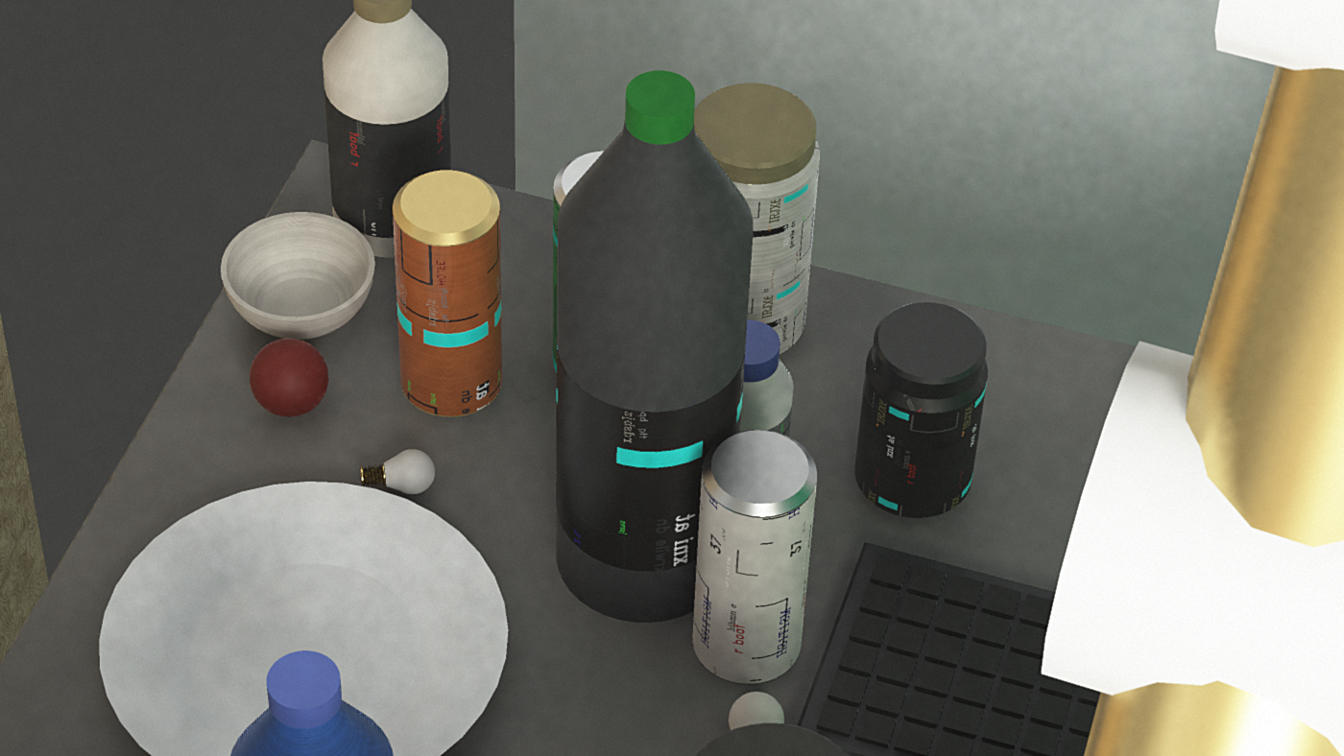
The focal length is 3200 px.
[request] How far is the ball seen at [289, 377] located from the spot at [206, 122], in feet? Digits only.
[reply] 4.7
[request] Give me the range from the camera to the plate seen at [298, 593]. [feet] Digits only.
[reply] 5.2
[request] Tell me the distance between the bottle seen at [646, 354] and the plate seen at [298, 593]. [feet] Digits only.
[reply] 0.8
[request] please estimate depth for the bottle seen at [646, 354]
[feet] Digits only.
[reply] 4.7
[request] What is the distance between the camera and the can seen at [753, 555], in feet? Digits only.
[reply] 4.8
[request] Need the farther of the spot at [206, 122] and the ball seen at [289, 377] from the camera.
[reply] spot at [206, 122]
[request] Work out how far the can seen at [753, 555] is from the spot at [872, 412]. [feet] Digits only.
[reply] 0.5
[request] distance camera the spot at [135, 329]
[feet] Digits only.
[reply] 9.3
